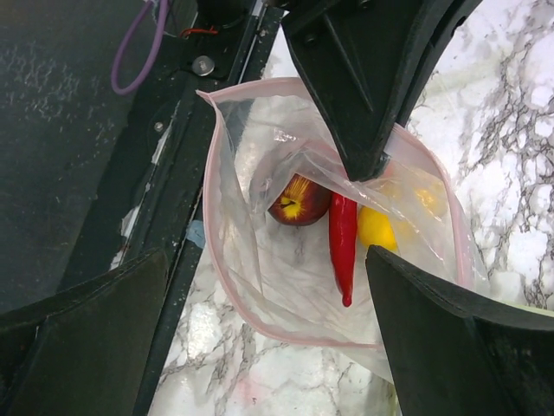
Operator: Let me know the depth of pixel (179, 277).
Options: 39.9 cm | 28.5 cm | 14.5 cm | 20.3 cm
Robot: 39.9 cm
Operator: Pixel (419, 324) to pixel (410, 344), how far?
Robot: 1.0 cm.
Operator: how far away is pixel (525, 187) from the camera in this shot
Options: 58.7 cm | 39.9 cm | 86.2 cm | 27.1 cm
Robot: 39.9 cm
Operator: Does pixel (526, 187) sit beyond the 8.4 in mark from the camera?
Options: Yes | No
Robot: Yes
